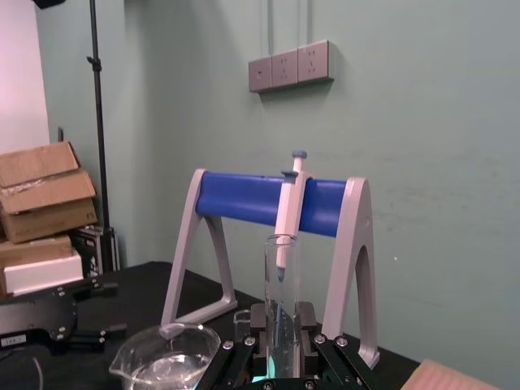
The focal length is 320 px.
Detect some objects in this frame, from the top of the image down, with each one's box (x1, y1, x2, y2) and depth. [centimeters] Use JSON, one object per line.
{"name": "black tripod stand", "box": [87, 0, 119, 272], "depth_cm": 118.1}
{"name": "wall power socket", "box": [297, 41, 334, 83], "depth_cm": 78.8}
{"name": "wall power socket", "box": [271, 50, 298, 88], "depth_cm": 85.2}
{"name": "brown cardboard box", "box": [0, 142, 97, 243], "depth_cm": 160.3}
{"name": "white pipette", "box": [275, 150, 310, 282], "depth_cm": 38.9}
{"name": "blue and white pipette stand", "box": [162, 152, 379, 367], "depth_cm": 39.0}
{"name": "clear glass beaker", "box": [265, 235, 300, 378], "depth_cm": 13.6}
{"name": "brown cardboard box", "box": [0, 236, 72, 296], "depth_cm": 150.3}
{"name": "white box", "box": [4, 251, 83, 296], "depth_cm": 148.9}
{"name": "clear glass beaker", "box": [109, 323, 220, 390], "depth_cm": 33.6}

